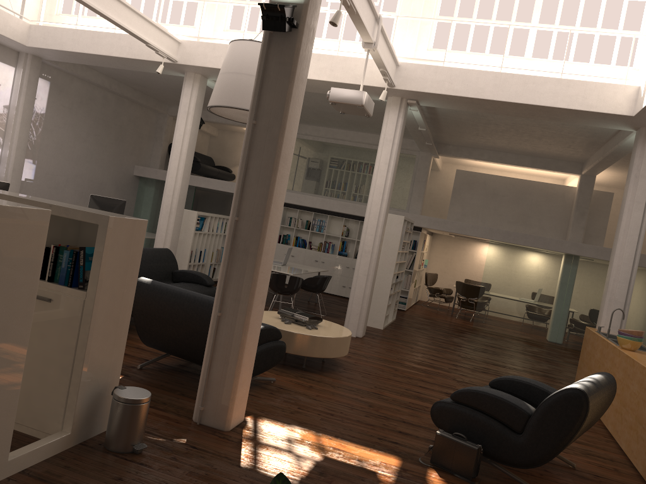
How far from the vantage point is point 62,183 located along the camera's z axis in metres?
16.3

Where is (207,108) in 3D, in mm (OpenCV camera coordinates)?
(-1862, -2157, 9046)

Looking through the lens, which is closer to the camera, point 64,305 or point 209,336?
point 64,305

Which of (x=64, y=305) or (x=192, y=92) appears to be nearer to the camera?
(x=64, y=305)

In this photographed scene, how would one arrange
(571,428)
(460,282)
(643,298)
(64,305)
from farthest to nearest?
(460,282) > (643,298) > (571,428) > (64,305)

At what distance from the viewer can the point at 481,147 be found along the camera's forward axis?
16906mm

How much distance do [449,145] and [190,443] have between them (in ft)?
46.6

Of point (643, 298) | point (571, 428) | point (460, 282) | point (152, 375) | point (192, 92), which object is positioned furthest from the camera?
point (460, 282)

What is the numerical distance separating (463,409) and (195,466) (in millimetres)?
2712

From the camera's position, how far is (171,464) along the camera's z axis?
4.59 m

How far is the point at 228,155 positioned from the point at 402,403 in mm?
17984

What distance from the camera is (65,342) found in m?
4.54

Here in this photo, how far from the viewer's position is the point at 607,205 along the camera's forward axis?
54.7 ft

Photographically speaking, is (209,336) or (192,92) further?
(192,92)

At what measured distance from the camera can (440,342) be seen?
12838mm

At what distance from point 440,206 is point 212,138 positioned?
33.0ft

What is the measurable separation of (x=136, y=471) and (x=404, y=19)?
10.4 m

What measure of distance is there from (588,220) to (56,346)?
15952mm

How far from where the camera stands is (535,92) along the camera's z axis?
10039mm

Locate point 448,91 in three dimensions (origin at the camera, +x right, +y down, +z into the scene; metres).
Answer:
(2.35, -2.81, 10.45)

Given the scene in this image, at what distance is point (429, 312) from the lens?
18.2 m

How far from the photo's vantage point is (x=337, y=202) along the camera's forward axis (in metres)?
17.4

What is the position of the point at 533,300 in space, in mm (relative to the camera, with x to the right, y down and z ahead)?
(6081, 1705, 16169)
